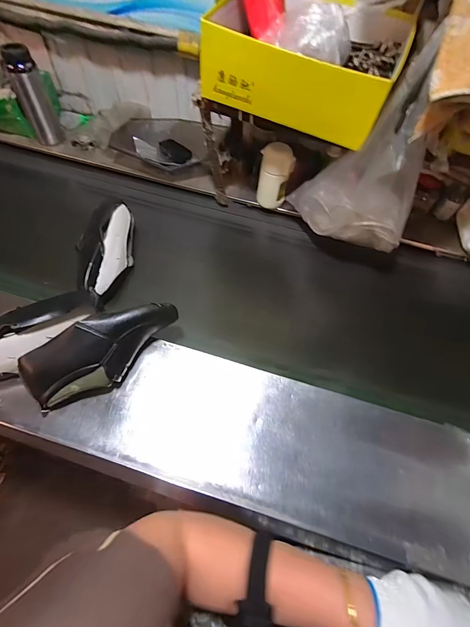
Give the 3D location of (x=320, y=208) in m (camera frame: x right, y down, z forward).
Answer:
(0.199, -0.243, 0.726)

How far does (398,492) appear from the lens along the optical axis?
50.4 centimetres

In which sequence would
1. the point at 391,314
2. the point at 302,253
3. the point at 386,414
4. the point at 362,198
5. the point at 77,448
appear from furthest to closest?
the point at 302,253 → the point at 391,314 → the point at 362,198 → the point at 386,414 → the point at 77,448

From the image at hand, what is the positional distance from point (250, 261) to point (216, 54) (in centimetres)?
46.5

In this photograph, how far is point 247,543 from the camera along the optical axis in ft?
1.056

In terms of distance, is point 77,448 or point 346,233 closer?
point 77,448

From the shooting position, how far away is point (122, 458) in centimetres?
50.1

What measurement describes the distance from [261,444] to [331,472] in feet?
0.401

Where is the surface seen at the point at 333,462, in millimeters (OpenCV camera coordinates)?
(166, 252, 528)

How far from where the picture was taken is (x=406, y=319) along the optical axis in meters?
0.705

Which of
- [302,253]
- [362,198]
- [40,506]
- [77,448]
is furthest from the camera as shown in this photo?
[40,506]

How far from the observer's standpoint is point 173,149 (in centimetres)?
93.2

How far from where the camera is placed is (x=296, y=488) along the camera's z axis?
50.0 centimetres

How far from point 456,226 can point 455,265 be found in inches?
5.78

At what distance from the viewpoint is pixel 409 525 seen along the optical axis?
480mm

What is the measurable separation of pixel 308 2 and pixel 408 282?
573mm

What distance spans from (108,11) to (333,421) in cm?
110.7

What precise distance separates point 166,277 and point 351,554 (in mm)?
689

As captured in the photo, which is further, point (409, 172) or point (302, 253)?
point (302, 253)

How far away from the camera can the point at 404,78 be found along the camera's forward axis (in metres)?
0.493

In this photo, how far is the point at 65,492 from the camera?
1154 mm

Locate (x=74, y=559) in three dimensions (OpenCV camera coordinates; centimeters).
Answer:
(-11.5, 17.5, 22.3)

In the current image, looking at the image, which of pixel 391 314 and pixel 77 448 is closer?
pixel 77 448
